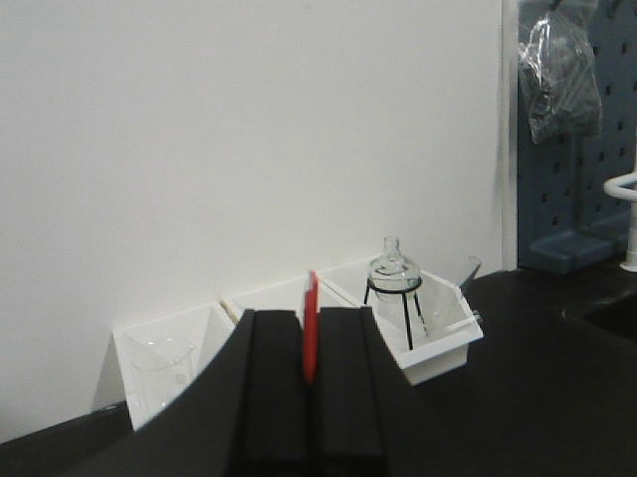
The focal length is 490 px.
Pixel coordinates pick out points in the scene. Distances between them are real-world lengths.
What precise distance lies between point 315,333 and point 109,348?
67.9cm

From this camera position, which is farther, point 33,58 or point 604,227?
point 604,227

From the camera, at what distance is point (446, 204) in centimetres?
92.6

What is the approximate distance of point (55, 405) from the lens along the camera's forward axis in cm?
68.3

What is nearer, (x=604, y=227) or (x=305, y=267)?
(x=305, y=267)

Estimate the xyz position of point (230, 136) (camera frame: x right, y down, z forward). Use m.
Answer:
(-0.111, -0.119, 0.713)

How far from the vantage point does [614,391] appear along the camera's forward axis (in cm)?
63.8

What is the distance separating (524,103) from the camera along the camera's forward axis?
2.984 feet

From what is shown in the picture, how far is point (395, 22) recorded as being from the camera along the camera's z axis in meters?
0.79

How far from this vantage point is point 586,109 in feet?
2.98

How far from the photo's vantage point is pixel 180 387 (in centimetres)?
68.8

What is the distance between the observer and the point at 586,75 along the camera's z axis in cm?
90.8

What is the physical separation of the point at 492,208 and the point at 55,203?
0.77m

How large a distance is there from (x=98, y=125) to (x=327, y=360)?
0.62 m

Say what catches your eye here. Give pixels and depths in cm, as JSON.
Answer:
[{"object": "hanging plastic bag", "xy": [557, 70], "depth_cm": 88.3}, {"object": "blue pegboard panel", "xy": [577, 179], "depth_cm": 103.5}]

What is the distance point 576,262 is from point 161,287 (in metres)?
0.76

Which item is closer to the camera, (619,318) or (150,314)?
(150,314)

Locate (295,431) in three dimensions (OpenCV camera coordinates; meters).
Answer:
(-0.002, 0.035, 0.081)
